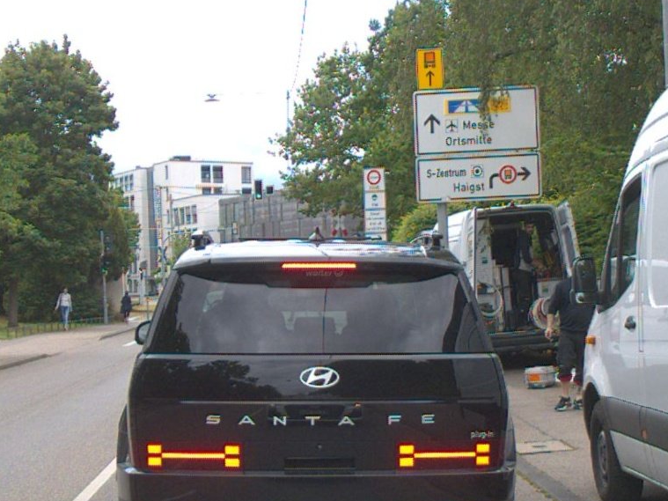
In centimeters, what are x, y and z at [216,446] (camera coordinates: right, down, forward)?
(-50, 79, 598)

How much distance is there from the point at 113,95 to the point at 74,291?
592 inches

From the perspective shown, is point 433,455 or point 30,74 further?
point 30,74

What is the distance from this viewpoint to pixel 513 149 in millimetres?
22898

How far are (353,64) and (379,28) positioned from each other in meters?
1.96

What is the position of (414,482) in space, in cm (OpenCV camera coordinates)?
(34, 93, 596)

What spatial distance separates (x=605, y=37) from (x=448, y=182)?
13.9 ft

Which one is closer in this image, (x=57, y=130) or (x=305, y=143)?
(x=57, y=130)

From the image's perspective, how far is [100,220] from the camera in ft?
200

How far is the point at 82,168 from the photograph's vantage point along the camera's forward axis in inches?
2303

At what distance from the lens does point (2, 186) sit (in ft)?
115

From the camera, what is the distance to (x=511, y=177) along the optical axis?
2291cm

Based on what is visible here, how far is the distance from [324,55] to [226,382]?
5743 cm

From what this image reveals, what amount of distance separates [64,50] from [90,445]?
1937 inches

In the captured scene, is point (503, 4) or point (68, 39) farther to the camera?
point (68, 39)

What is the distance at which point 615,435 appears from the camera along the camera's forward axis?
941 centimetres

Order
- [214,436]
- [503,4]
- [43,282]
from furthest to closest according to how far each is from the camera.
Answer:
[43,282], [503,4], [214,436]

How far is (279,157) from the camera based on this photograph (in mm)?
62883

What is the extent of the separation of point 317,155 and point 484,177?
129 ft

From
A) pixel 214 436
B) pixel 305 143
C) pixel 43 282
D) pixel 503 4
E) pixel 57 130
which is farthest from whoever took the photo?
pixel 43 282

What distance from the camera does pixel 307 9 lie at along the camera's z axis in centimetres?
2532

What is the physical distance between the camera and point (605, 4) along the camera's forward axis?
1958cm

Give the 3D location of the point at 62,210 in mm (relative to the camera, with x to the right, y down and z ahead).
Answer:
(-12060, -1672, 63157)
